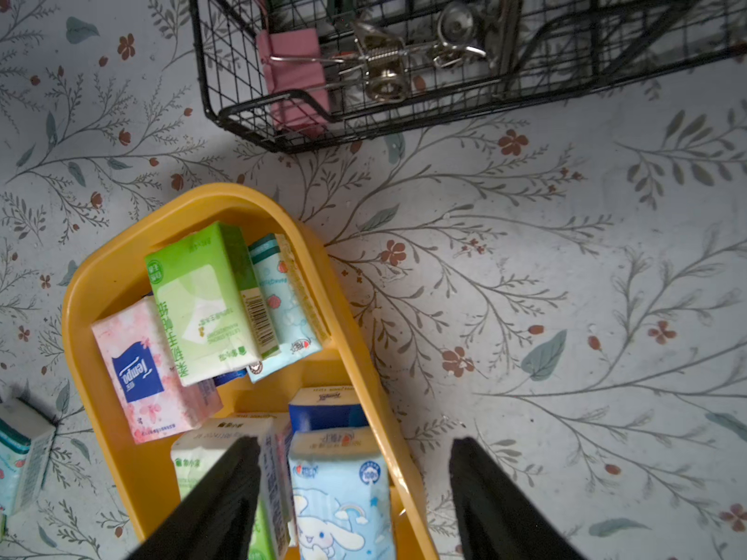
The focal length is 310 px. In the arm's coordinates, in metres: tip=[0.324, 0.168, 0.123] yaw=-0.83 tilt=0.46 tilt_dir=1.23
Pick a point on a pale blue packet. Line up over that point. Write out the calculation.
Pale blue packet: at (295, 333)
Spot straight below the gripper: (401, 344)
Error right in the image ≈ -0.062 m
Error up in the image ≈ 0.011 m
Image right, in the arm's axes = (cos(yaw), sin(yaw)) = (cos(-0.83), sin(-0.83)) = (0.675, -0.738)
Image up, in the arm's axes = (-sin(yaw), cos(yaw)) = (0.738, 0.675)
Move = error right × image right + error up × image up = -0.062 × (0.675, -0.738) + 0.011 × (0.738, 0.675) = (-0.034, 0.053) m
New position = tip + move = (0.324, 0.168) + (-0.034, 0.053) = (0.290, 0.221) m
Distance to move = √((-0.034)² + 0.053²) = 0.063 m
Lined up already (within 0.02 m)? 0.063 ≥ 0.02, so no
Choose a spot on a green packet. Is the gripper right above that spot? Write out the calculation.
Green packet: at (211, 308)
Spot straight below the gripper: (401, 344)
Error right in the image ≈ -0.095 m
Error up in the image ≈ 0.029 m
Image right, in the arm's axes = (cos(yaw), sin(yaw)) = (cos(-0.83), sin(-0.83)) = (0.675, -0.738)
Image up, in the arm's axes = (-sin(yaw), cos(yaw)) = (0.738, 0.675)
Move = error right × image right + error up × image up = -0.095 × (0.675, -0.738) + 0.029 × (0.738, 0.675) = (-0.043, 0.090) m
New position = tip + move = (0.324, 0.168) + (-0.043, 0.090) = (0.281, 0.258) m
Distance to move = √((-0.043)² + 0.090²) = 0.100 m
Lined up (within 0.02 m)? 0.100 ≥ 0.02, so no
